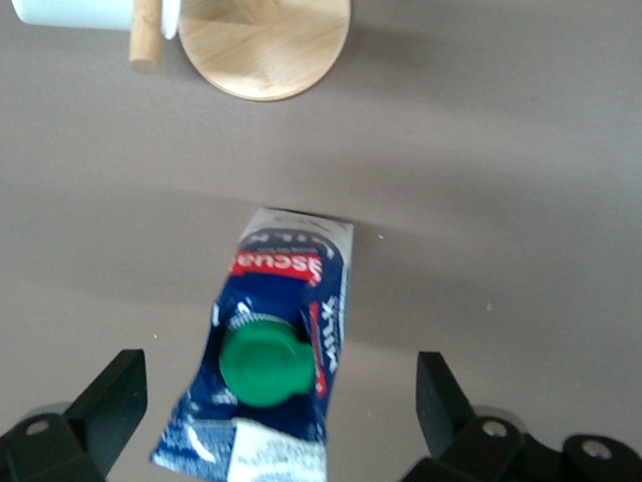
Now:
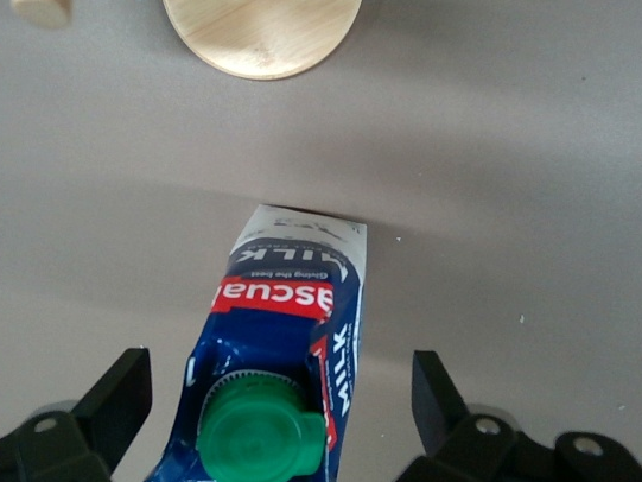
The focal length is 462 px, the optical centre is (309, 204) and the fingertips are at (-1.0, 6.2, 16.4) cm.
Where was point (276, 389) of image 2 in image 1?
[278, 326]
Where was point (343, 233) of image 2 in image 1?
[332, 228]
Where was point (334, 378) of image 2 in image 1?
[323, 339]
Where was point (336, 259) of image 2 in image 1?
[324, 242]
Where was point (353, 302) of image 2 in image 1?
[338, 279]
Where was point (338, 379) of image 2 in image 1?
[327, 341]
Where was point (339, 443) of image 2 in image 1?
[328, 395]
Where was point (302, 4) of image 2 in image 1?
[296, 37]
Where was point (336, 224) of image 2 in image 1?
[326, 222]
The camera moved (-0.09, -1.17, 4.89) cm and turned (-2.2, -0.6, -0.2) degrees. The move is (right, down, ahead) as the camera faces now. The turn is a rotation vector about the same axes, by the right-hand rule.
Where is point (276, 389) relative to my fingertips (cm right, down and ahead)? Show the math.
Same point in image 1: (278, 326)
Lens distortion: small
With the camera's turn undone = (278, 326) rotated by (2.2, 0.6, 0.2) degrees = (283, 307)
Shift in y = 307 − 389 = -82 px
Pixels from centre = 307 − 204 = 103 px
Depth = (focal length × move down − pixels from centre × move ahead) / shift = (462 × (-1.17) − 103 × 4.89) / (-82) = (-540.54 − 503.67) / (-82) = -1044.21 / (-82) = 12.7 cm
Right of the camera = (x − centre x) × depth / focal length = (276 − 309) × 12.7 / 462 = -0.9 cm
Down from the camera = (y − centre y) × depth / focal length = (389 − 204) × 12.7 / 462 = 5.1 cm
From the fingertips = (right, down, depth) − fingertips = (-0.9, 5.1, 12.7) − (-1.0, 6.2, 16.4) = (0.1, -1.1, -3.7) cm
Between the fingers? maybe
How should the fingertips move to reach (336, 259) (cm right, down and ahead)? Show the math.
Same point in image 1: (324, 242)
Lens distortion: small
With the camera's turn undone = (324, 242) rotated by (2.2, 0.6, 0.2) degrees = (329, 224)
Shift in y = 224 − 259 = -35 px
Pixels from centre = 224 − 204 = 20 px
Depth = (focal length × move down − pixels from centre × move ahead) / shift = (462 × (-1.17) − 20 × 4.89) / (-35) = (-540.54 − 97.8) / (-35) = -638.34 / (-35) = 18.2 cm
Right of the camera = (x − centre x) × depth / focal length = (336 − 309) × 18.2 / 462 = 1.1 cm
Down from the camera = (y − centre y) × depth / focal length = (259 − 204) × 18.2 / 462 = 2.2 cm
From the fingertips = (right, down, depth) − fingertips = (1.1, 2.2, 18.2) − (-1.0, 6.2, 16.4) = (2.1, -4.0, 1.8) cm
Between the fingers? no
